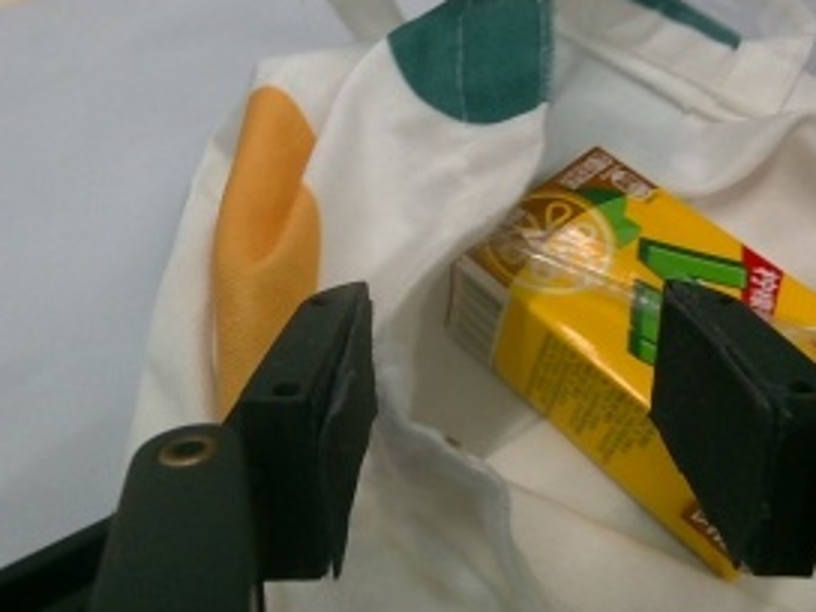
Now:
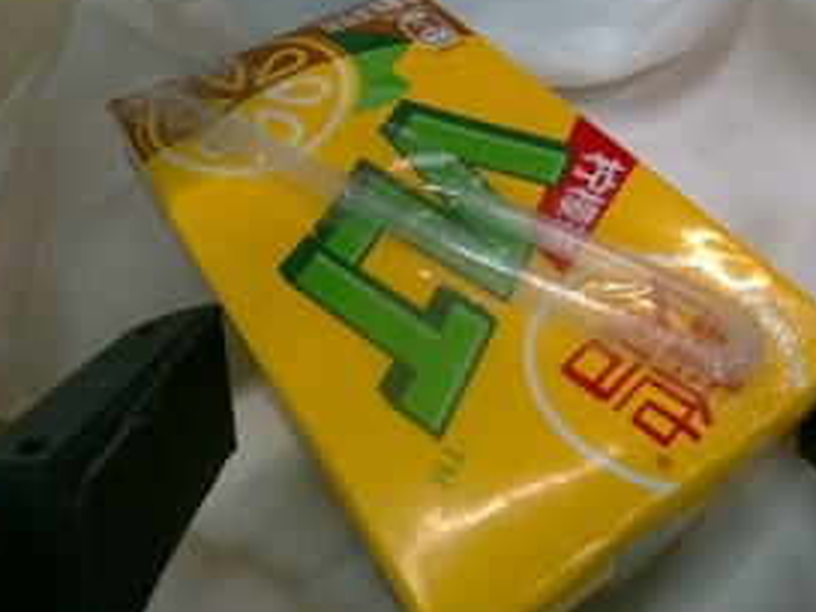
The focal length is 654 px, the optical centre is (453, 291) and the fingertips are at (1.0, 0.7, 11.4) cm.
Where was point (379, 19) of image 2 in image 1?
[597, 177]
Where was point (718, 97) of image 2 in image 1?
[766, 206]
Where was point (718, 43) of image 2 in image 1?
[766, 174]
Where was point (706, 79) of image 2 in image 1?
[754, 192]
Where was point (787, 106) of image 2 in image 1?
[812, 215]
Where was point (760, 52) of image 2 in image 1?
[787, 179]
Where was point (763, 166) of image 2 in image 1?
[809, 254]
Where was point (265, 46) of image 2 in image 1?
[536, 199]
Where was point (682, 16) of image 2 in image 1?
[748, 160]
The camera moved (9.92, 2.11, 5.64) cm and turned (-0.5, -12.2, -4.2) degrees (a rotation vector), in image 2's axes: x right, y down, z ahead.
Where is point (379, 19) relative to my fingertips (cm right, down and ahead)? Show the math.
Match in image 1: (597, 177)
Lens distortion: small
Without the rotation = (597, 177) rotated by (0.5, 12.2, 4.2) degrees = (762, 179)
Parallax in x = 762 - 379 = 383 px
Pixels from centre = 762 - 453 = 309 px
Depth = (focal length * move right - pixels from centre * move ahead) / parallax = (654 * 9.92 - 309 * 5.64) / 383 = (6487.68 - 1742.76) / 383 = 4744.92 / 383 = 12.4 cm
Right of the camera = (x - centre x) * depth / focal length = (379 - 453) * 12.4 / 654 = -1.4 cm
Down from the camera = (y - centre y) * depth / focal length = (19 - 291) * 12.4 / 654 = -5.2 cm
From the fingertips = (right, down, depth) - fingertips = (-1.4, -5.2, 12.4) - (1.0, 0.7, 11.4) = (-2.4, -5.9, 1.0) cm
Between the fingers? no
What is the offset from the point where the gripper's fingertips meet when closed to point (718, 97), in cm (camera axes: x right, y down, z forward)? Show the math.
Match in image 1: (766, 206)
Lens distortion: small
Without the rotation = (766, 206) rotated by (0.5, 12.2, 4.2) degrees = (967, 220)
Parallax in x = 967 - 718 = 249 px
Pixels from centre = 967 - 453 = 514 px
Depth = (focal length * move right - pixels from centre * move ahead) / parallax = (654 * 9.92 - 514 * 5.64) / 249 = (6487.68 - 2898.96) / 249 = 3588.72 / 249 = 14.4 cm
Right of the camera = (x - centre x) * depth / focal length = (718 - 453) * 14.4 / 654 = 5.8 cm
Down from the camera = (y - centre y) * depth / focal length = (97 - 291) * 14.4 / 654 = -4.3 cm
From the fingertips = (right, down, depth) - fingertips = (5.8, -4.3, 14.4) - (1.0, 0.7, 11.4) = (4.8, -5.0, 3.0) cm
Between the fingers? no
